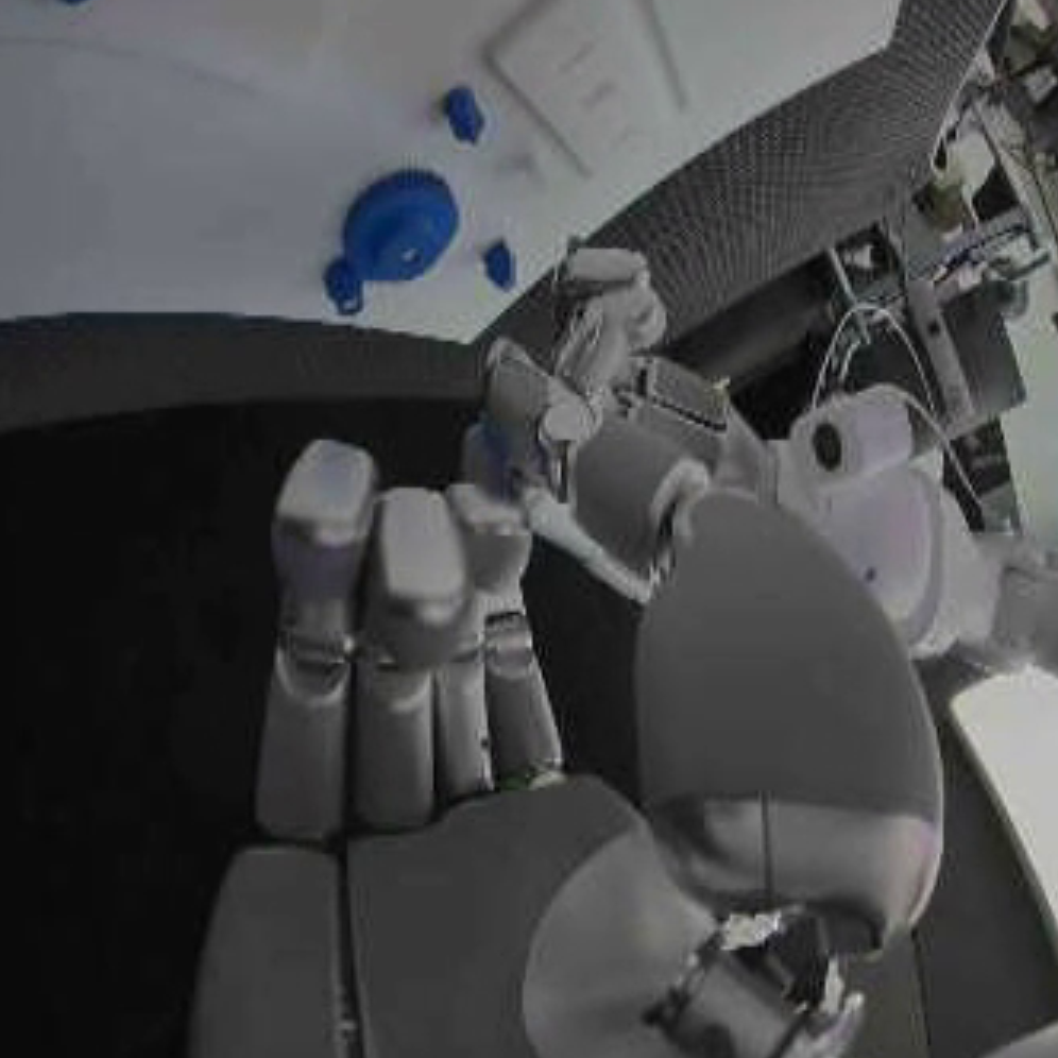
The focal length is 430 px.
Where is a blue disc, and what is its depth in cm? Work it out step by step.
Position in the image: (399, 227)
Opposite edges: (399, 173), (399, 282)
Size in the image = 282 - 173 = 109 px
Real size ≈ 4.7 cm
Depth = focal length * real size / size in the image = 430 * 4.7 / 109 = 18.5 cm
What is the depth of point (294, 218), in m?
0.157
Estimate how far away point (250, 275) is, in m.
0.169
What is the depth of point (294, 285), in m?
0.194
